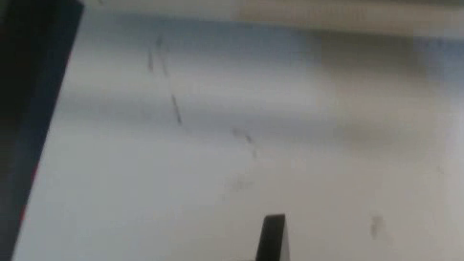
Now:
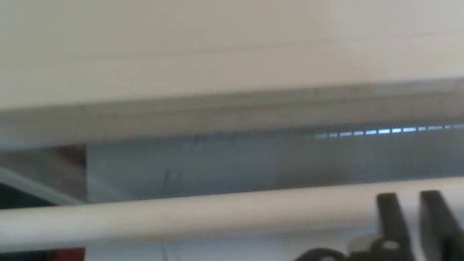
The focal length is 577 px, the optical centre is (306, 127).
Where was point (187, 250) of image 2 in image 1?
[173, 59]
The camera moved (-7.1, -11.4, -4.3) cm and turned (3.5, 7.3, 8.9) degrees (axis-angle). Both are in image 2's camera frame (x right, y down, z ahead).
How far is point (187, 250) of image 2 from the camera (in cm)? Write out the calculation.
In image 1: (173, 59)
Lens distortion: small
Corrected for the turn = (173, 59) rotated by (-3.5, -7.3, -8.9) degrees = (87, 120)
Disparity in y = 120 − 250 = -130 px
Pixels from centre = 120 − 127 = -7 px
Depth = (focal length × move down − pixels from centre × move ahead) ÷ disparity = (577 × (-11.4) − (-7) × (-4.3)) ÷ (-130) = (-6577.8 − 30.1) ÷ (-130) = -6607.9 ÷ (-130) = 50.8 cm
